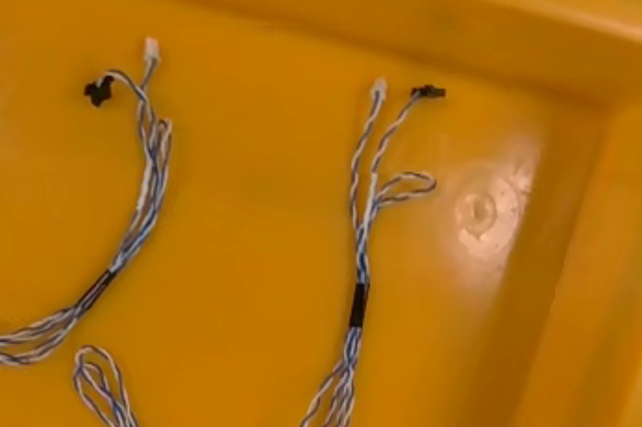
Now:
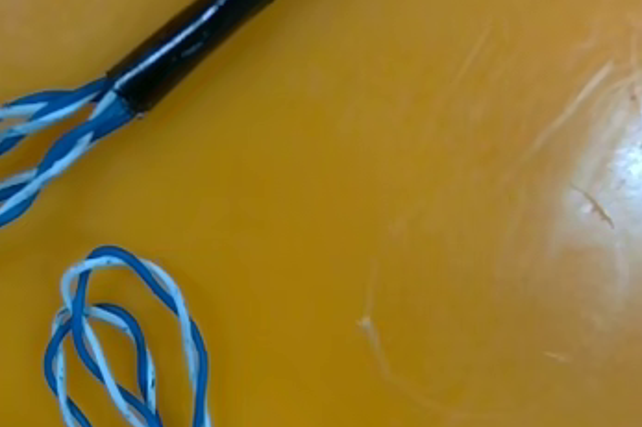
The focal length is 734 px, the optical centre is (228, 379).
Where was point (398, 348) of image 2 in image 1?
[174, 357]
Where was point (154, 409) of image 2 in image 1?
[108, 390]
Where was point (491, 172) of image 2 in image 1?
[185, 304]
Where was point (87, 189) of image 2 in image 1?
[78, 331]
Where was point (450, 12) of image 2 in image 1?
[161, 268]
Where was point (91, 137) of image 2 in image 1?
[76, 318]
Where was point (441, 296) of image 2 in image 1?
[182, 340]
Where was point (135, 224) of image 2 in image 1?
[92, 338]
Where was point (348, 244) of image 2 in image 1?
[152, 331]
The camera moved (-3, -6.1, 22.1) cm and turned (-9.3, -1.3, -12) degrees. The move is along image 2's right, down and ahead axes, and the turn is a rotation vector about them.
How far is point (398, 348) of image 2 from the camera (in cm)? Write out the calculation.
Same point in image 1: (174, 357)
Lens distortion: small
Corrected for the turn = (174, 357) rotated by (9.3, 1.3, 12) degrees = (208, 228)
Shift in x = 208 - 398 = -190 px
Pixels from centre = 208 - 228 = -20 px
Depth = (focal length × move right - pixels from centre × move ahead) / shift = (734 × (-3) - (-20) × 22.1) / (-190) = (-2202 - (-442)) / (-190) = -1760 / (-190) = 9.3 cm
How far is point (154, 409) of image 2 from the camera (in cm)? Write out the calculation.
Same point in image 1: (108, 390)
Lens distortion: small
Corrected for the turn = (108, 390) rotated by (9.3, 1.3, 12) degrees = (136, 247)
Shift in y = 247 - 409 = -162 px
Pixels from centre = 247 - 379 = -132 px
Depth = (focal length × move down - pixels from centre × move ahead) / shift = (734 × (-6.1) - (-132) × 22.1) / (-162) = (-4477.4 - (-2917.2)) / (-162) = -1560.2 / (-162) = 9.6 cm
